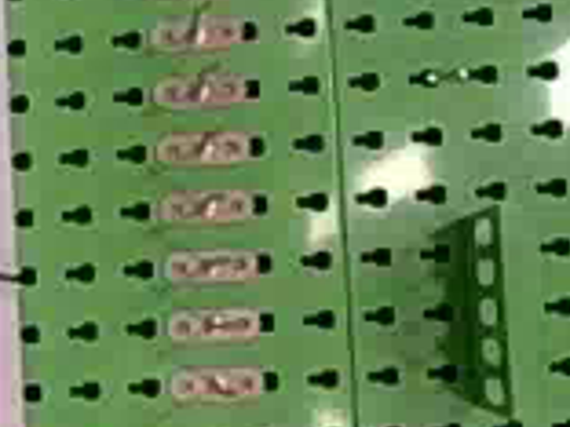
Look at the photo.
The camera's distance to the spot at column 283, row 348 comes out to 66.9 centimetres.
As far as I can tell, the spot at column 524, row 341 is 63.0 centimetres from the camera.
The real-world distance between the spot at column 210, row 242 and the spot at column 27, row 122 is approximately 18.8 centimetres.
